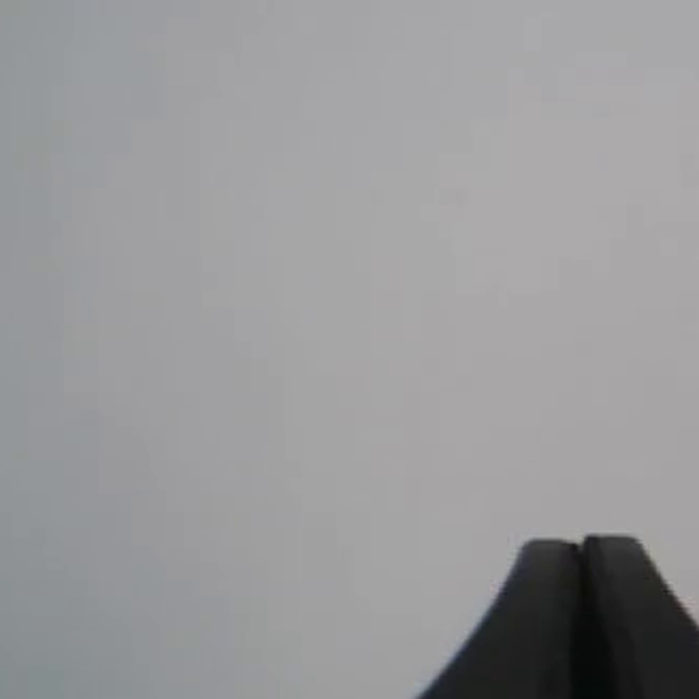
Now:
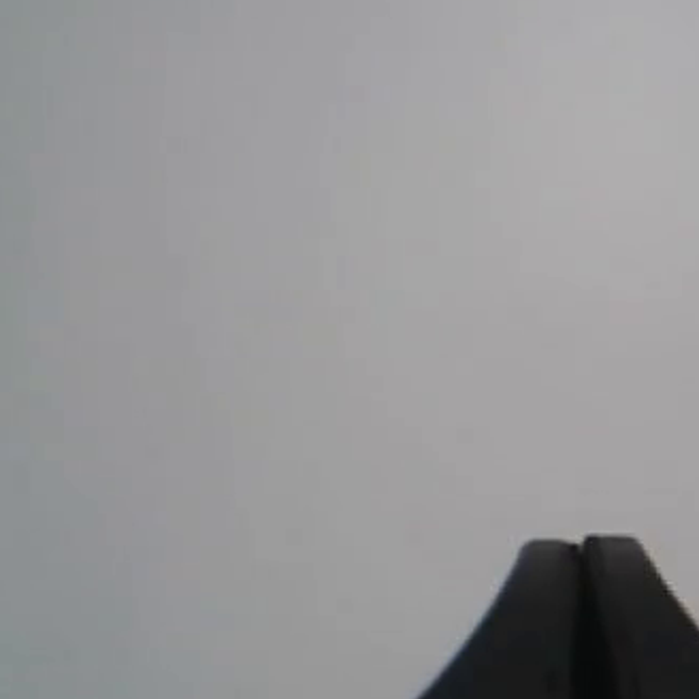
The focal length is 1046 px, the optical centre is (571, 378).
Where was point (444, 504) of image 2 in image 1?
out of view
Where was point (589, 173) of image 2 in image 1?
[185, 237]
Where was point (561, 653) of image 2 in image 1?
on the gripper
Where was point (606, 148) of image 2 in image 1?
[204, 191]
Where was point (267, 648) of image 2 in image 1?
out of view
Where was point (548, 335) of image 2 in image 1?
[167, 496]
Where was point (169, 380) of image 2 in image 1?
out of view
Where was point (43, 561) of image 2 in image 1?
out of view
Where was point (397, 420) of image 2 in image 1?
out of view
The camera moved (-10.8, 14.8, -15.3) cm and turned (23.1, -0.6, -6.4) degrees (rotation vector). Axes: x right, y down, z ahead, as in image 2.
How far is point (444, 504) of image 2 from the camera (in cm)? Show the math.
Same point in image 1: out of view, so can't triangulate
Depth by eye ≈ 39.5 cm
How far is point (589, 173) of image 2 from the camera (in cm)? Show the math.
Same point in image 1: (185, 237)
Lens distortion: small
Without the rotation = (185, 237) rotated by (-23.1, 0.6, 6.4) degrees = (184, 622)
Disparity in y = 622 − 173 = 449 px
Pixels from centre = 622 − 378 = 244 px
Depth = (focal length × move down − pixels from centre × move ahead) ÷ disparity = (1046 × 14.8 − 244 × (-15.3)) ÷ 449 = (15480.8 − (-3733.2)) ÷ 449 = 19214 ÷ 449 = 42.8 cm
